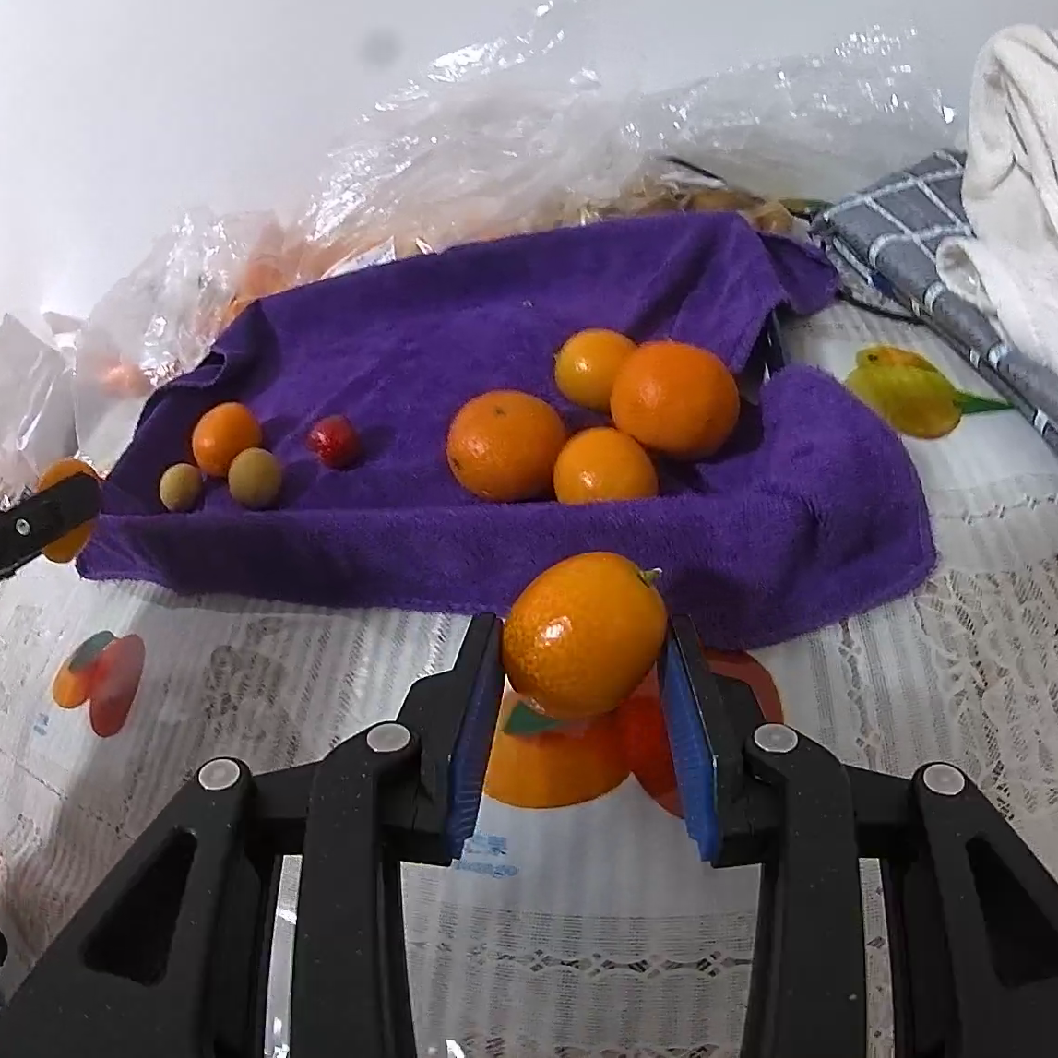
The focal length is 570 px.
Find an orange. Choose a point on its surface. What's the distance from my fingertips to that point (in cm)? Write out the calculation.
Where the fingertips would meet: pixel (585, 642), depth ≈ 12.9 cm
Orange: pixel (674, 398), depth ≈ 17.0 cm
Ahead = object depth - fingertip depth = 17.0 - 12.9 = 4.1 cm
Right of the fingertips ≈ 2.8 cm
Down from the fingertips ≈ -6.3 cm
Straight-line distance = sqrt(ahead^2 + right^2 + down^2) = sqrt(4.1^2 + 2.8^2 + (-6.3)^2) = 8.0 cm
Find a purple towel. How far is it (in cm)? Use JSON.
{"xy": [802, 527], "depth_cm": 13.5}
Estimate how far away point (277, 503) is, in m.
0.229
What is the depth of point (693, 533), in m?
0.139
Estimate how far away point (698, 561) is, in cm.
14.1
